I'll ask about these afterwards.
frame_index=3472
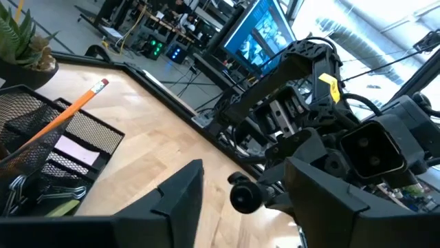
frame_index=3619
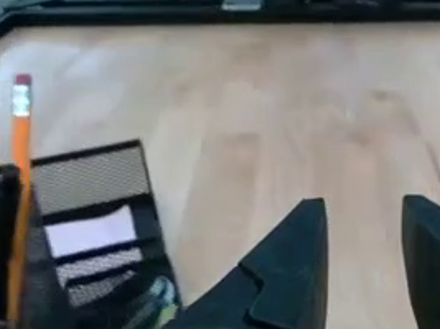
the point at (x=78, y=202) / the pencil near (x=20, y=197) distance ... 0.147 metres
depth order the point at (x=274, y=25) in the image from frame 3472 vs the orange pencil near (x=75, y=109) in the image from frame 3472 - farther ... the point at (x=274, y=25) in the image from frame 3472
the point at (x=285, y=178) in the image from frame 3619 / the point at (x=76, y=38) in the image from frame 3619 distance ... 0.419 metres
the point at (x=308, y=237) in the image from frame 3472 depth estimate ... 0.083 metres
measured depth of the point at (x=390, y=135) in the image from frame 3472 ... 0.187 metres
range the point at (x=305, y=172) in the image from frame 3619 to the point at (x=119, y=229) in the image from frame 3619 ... 0.144 metres
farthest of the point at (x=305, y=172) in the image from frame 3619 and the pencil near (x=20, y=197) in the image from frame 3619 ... the point at (x=305, y=172) in the image from frame 3619
